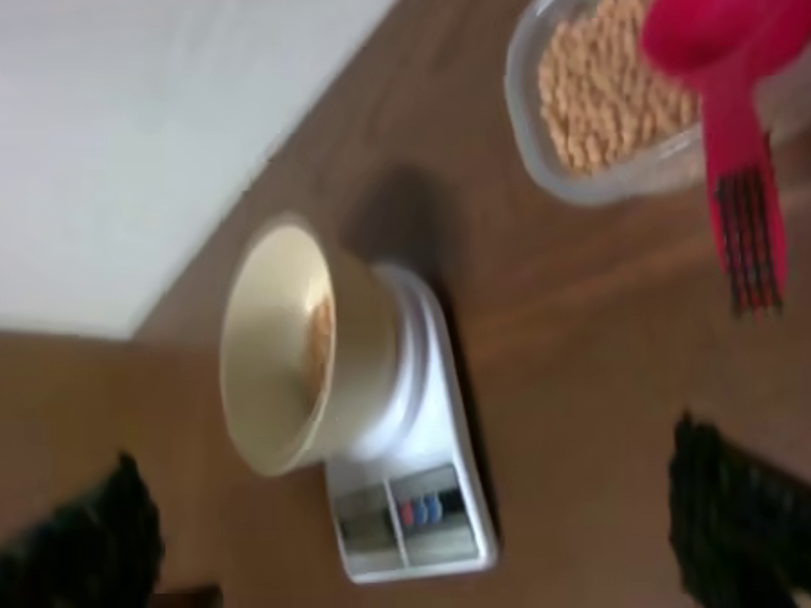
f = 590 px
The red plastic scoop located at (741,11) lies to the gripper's right.
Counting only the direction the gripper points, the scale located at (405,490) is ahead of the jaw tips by 23 cm.
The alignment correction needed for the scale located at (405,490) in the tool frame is 1 cm right and 22 cm down.
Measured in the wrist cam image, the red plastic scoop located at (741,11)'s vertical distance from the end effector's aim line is 7 cm up.
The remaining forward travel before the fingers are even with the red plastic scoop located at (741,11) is 18 cm.
